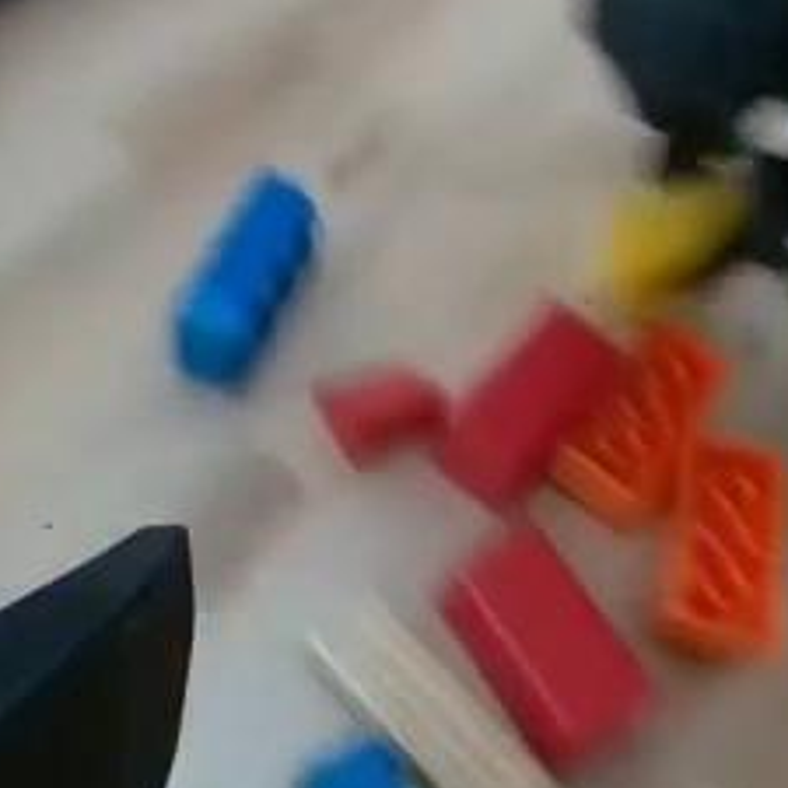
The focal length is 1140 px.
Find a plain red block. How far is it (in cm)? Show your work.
Pixel: (565, 674)
Endpoints: (477, 553), (614, 744)
Apparent size = sqrt((614 - 477)^2 + (744 - 553)^2) = 235 px
True size: about 6.3 cm
Depth = focal length * true size / apparent size = 1140 * 6.3 / 235 = 30.6 cm
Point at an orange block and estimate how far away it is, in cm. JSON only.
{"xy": [618, 460], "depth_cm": 35.4}
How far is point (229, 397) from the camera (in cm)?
36.7
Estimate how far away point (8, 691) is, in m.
0.071
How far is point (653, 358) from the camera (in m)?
0.376
